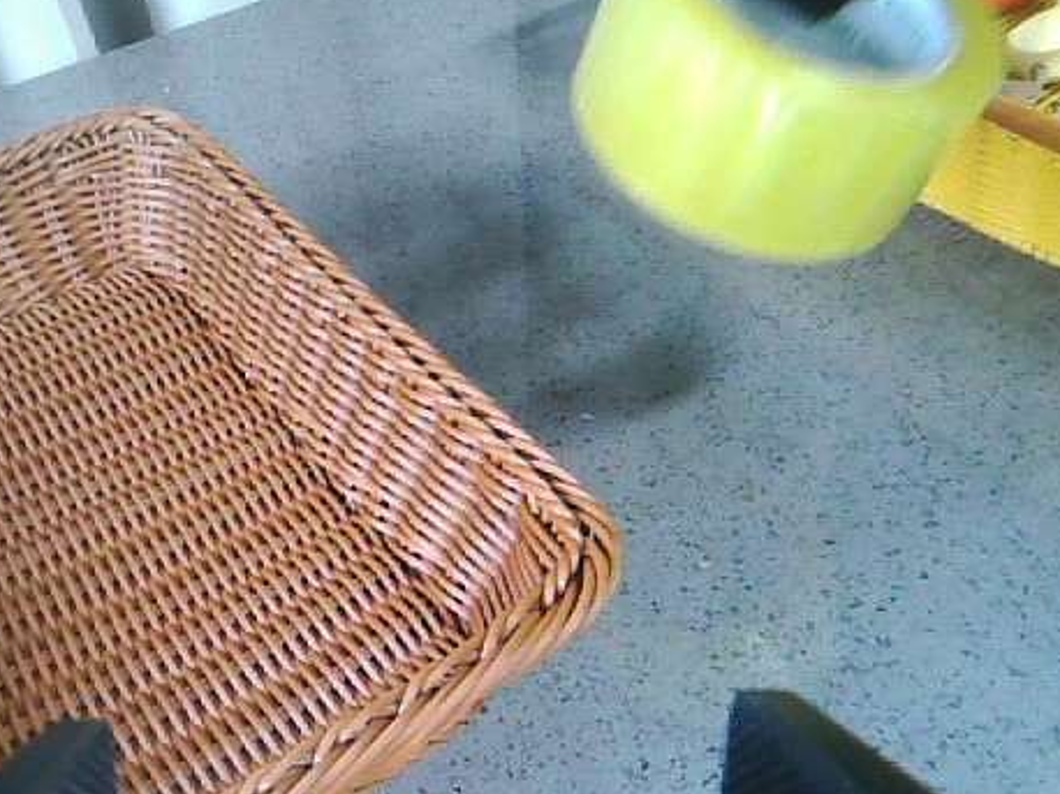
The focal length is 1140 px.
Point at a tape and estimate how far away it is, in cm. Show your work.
Pixel: (785, 112)
Endpoints: (577, 123), (973, 123)
Span in pixels = 973 - 577 = 396 px
Actual span ≈ 8.9 cm
Depth = focal length * actual span / span in pixels = 1140 * 8.9 / 396 = 25.6 cm
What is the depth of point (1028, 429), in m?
0.39
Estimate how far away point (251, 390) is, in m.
0.42
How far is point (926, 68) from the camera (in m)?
0.26
